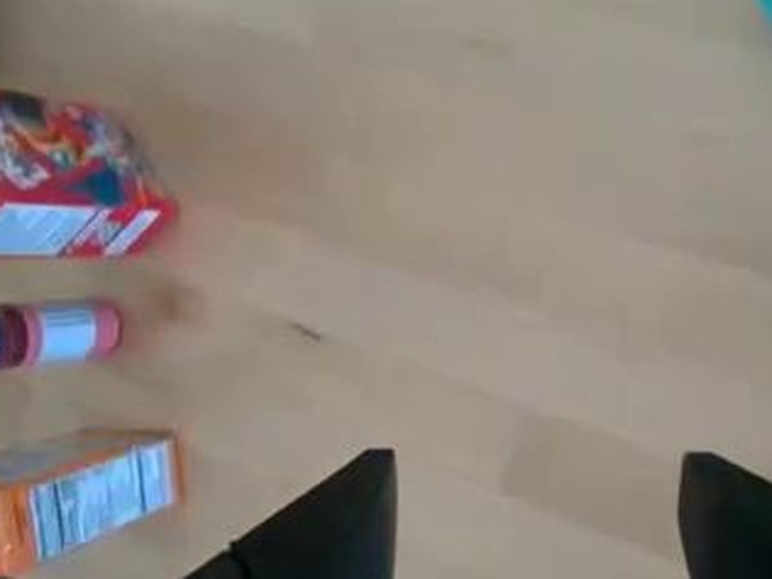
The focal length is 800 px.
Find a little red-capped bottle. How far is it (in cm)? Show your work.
Location: (15, 338)
Opposite edges: (8, 303), (11, 366)
Size in the image = sqrt((11 - 8)^2 + (366 - 303)^2) = 63 px
Actual size: about 3.2 cm
Depth = focal length * actual size / size in the image = 800 * 3.2 / 63 = 40.6 cm
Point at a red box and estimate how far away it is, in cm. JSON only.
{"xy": [15, 167], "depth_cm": 35.4}
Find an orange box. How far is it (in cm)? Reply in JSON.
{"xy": [37, 504], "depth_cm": 36.8}
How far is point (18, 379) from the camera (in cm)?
49.8
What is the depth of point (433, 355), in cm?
40.6
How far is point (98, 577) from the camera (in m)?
0.499
